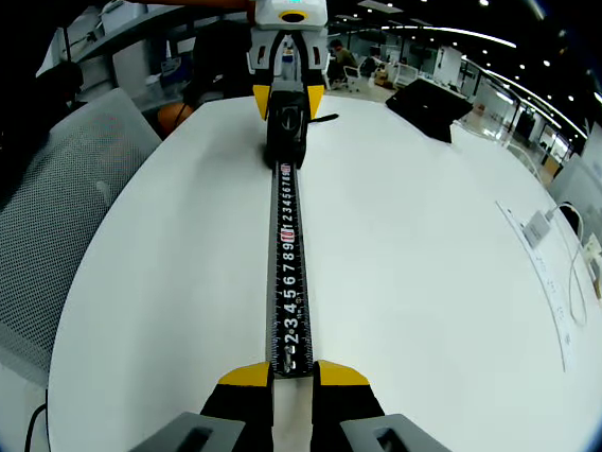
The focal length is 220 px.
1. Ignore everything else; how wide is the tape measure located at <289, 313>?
roughly 0.9 in
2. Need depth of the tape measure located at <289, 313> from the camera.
roughly 5.4 in
